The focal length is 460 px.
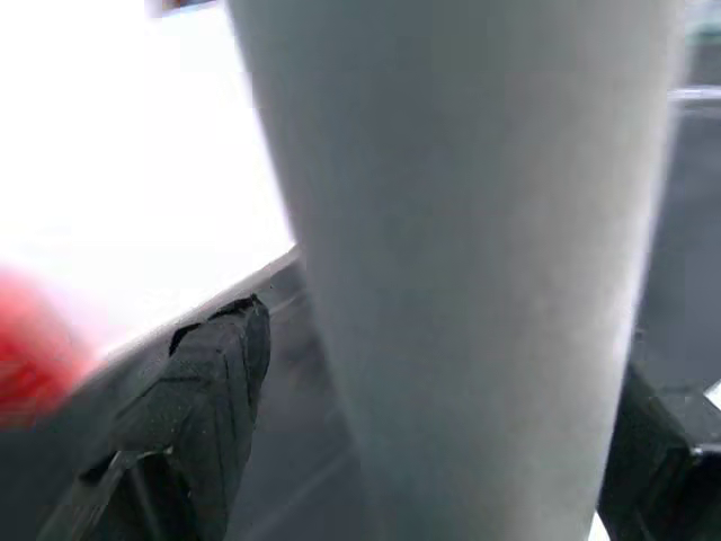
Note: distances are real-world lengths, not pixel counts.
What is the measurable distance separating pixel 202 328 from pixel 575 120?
0.232 ft

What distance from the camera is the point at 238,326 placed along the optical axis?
8.4 centimetres

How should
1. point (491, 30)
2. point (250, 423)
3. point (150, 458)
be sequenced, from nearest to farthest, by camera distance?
point (491, 30) < point (150, 458) < point (250, 423)

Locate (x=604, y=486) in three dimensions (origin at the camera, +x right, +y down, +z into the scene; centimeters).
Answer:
(3.7, 3.3, 6.8)

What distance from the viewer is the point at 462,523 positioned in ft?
0.205

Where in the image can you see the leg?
(474, 258)

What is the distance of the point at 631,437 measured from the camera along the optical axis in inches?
2.53

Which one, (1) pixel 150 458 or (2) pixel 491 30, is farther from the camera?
(1) pixel 150 458

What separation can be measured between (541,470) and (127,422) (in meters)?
0.056

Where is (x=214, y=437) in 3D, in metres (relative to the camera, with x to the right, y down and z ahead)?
(-0.021, 0.025, 0.067)

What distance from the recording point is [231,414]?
7.3 cm

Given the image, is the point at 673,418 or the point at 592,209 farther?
the point at 673,418

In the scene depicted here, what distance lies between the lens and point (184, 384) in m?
0.067

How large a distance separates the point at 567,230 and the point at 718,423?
1.72 inches

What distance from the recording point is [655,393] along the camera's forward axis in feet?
0.211

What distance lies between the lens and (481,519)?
62 mm

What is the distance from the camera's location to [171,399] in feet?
0.213
